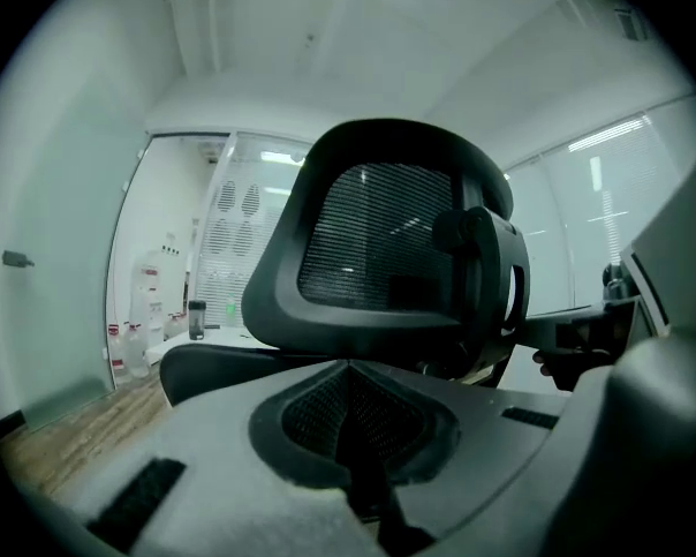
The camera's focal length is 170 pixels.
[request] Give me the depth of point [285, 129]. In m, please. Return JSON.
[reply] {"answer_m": 1.29}
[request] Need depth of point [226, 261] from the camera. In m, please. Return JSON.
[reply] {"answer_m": 1.14}
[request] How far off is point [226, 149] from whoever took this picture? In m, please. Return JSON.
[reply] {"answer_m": 1.09}
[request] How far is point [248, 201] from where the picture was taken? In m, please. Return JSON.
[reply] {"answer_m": 1.21}
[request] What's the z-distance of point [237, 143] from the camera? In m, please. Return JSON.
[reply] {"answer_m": 1.15}
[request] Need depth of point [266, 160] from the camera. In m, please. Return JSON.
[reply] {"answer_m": 1.25}
